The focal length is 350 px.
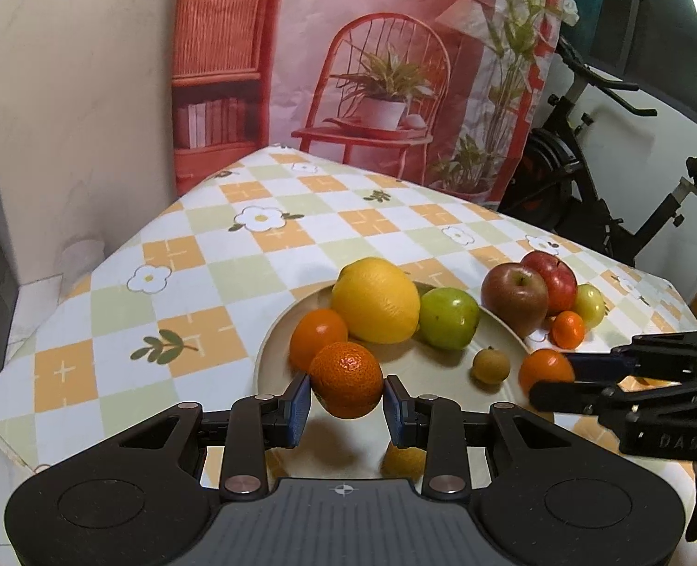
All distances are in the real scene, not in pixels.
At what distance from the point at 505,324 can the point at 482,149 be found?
1071mm

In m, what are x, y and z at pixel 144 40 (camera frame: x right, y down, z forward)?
(-0.536, -0.658, 0.634)

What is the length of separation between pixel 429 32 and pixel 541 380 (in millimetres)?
930

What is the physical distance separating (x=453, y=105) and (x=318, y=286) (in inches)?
36.46

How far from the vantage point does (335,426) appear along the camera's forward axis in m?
0.19

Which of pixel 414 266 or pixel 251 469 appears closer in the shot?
pixel 251 469

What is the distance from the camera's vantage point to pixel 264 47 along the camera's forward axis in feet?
1.95

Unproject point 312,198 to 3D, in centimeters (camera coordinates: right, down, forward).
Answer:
(-4.4, -10.6, 42.6)

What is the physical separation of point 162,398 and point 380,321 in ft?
0.49

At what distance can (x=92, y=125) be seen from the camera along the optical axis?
2.301 feet

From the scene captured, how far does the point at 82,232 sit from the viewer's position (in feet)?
2.84

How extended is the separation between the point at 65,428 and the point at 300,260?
0.24m

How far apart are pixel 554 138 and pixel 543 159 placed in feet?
0.36

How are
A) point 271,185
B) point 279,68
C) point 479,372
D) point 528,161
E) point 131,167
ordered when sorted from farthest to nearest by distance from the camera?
1. point 528,161
2. point 131,167
3. point 279,68
4. point 271,185
5. point 479,372

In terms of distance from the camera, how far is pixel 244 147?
72.5cm

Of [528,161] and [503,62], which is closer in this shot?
[503,62]

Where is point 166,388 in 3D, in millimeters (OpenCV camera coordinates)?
(-117, 66, 193)

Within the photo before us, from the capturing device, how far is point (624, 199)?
45.01 inches

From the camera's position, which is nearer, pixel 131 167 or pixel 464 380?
pixel 464 380

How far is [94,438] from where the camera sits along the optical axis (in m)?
0.15

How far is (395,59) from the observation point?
29.84 inches

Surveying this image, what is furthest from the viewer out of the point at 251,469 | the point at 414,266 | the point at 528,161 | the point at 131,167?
the point at 528,161

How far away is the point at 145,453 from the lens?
61 millimetres
